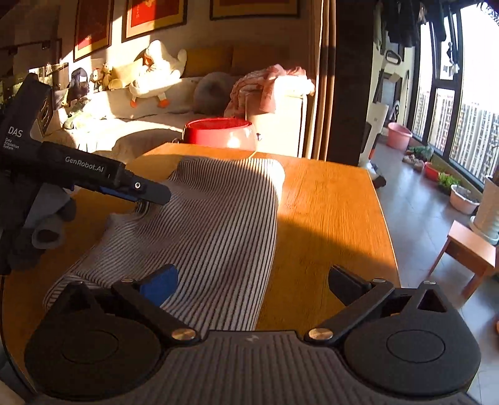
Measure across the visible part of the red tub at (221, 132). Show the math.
True size ≈ 23.3 cm
Opposite edges: (183, 129), (257, 135)
Size in the image = √((257 − 183)² + (135 − 129)²) = 74 px
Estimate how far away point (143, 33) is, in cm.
147.4
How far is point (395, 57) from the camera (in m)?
1.225
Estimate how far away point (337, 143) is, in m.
1.319
